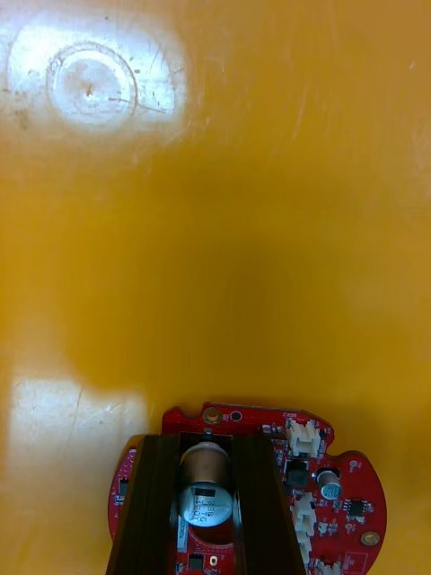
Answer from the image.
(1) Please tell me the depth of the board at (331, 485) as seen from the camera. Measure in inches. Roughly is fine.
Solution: 4 in.
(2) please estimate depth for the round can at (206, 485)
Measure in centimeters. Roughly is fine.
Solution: About 9 cm.
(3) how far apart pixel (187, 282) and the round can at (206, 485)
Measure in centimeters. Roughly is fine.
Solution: Somewhere around 5 cm.
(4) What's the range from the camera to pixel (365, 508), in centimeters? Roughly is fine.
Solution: About 11 cm.
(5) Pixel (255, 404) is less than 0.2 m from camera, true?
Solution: yep
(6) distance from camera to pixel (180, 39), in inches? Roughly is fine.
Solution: 3 in.
